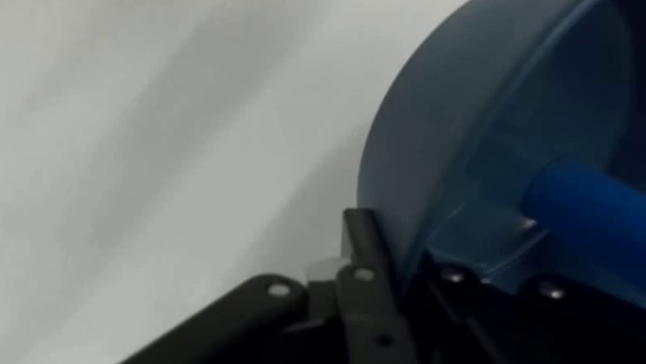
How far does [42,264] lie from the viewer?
24.6 centimetres

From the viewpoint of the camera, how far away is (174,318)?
0.291 metres

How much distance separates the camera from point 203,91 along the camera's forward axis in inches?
9.83

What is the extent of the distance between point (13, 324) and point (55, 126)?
0.300 ft

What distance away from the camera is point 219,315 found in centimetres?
11.2

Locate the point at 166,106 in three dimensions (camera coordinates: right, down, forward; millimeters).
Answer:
(-65, -31, 244)

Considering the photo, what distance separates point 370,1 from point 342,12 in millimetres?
15

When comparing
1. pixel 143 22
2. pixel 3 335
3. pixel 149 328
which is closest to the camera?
pixel 143 22

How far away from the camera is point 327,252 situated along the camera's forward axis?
323 millimetres

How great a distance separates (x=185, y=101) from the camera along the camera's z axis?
24.8 centimetres

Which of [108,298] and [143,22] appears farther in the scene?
[108,298]

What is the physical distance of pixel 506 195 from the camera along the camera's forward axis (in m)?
0.213

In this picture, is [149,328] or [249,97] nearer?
[249,97]

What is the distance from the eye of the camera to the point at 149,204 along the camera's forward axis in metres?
0.259

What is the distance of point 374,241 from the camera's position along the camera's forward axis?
14.7cm

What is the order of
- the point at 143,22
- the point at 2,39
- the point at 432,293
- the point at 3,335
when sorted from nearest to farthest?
the point at 432,293
the point at 2,39
the point at 143,22
the point at 3,335

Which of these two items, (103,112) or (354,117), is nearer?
(103,112)

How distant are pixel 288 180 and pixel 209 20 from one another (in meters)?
0.088

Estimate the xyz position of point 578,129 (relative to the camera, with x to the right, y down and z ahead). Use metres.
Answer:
(0.087, -0.018, 0.215)

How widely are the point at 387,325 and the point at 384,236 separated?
4.8 centimetres

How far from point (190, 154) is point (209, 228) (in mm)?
40

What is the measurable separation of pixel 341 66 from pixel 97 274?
145 millimetres

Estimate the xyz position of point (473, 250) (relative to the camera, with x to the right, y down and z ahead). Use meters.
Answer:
(0.052, 0.024, 0.218)
